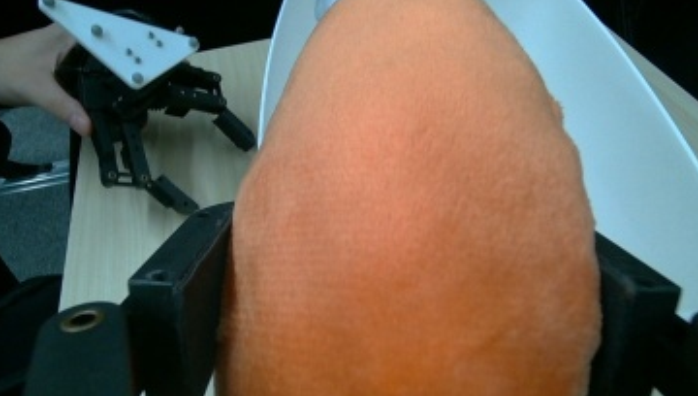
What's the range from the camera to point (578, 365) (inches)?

2.6 inches.

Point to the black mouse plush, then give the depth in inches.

I don't see any black mouse plush in this image.

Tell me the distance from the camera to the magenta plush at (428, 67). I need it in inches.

I can't tell, because I don't see any magenta plush.

